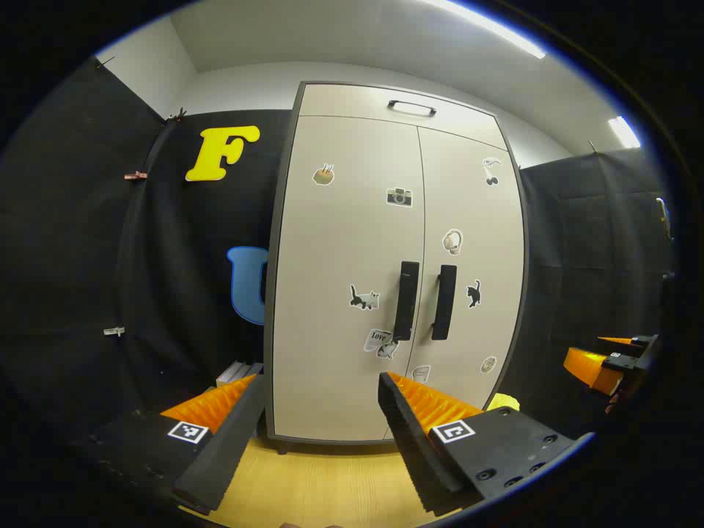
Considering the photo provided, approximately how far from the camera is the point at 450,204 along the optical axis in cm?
42.6

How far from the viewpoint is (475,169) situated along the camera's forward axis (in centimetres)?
43.8

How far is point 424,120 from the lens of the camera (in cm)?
44.0

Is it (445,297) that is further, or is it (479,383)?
(479,383)

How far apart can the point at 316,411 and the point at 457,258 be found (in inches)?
17.69

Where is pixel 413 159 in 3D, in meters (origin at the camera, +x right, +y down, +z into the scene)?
(0.133, -0.241, 0.427)

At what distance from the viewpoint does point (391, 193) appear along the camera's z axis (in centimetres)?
41.7

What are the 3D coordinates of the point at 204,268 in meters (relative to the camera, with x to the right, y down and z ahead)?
(-0.542, 0.019, 0.747)

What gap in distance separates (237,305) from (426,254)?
0.68m

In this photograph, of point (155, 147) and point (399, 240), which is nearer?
point (399, 240)

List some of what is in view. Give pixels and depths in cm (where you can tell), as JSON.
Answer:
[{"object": "pale double-door shoe cabinet", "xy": [359, 243], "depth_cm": 40.5}, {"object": "black handle", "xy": [412, 108], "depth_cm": 43.9}, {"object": "light wooden floor", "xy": [323, 477]}]

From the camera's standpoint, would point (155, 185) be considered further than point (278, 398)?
Yes

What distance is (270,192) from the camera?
0.81 meters

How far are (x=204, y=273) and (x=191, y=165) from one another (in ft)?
1.76

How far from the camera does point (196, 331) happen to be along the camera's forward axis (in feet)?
2.38

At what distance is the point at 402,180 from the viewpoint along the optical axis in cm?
42.1

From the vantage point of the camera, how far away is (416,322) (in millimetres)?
407

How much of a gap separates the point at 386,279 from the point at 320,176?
0.797ft
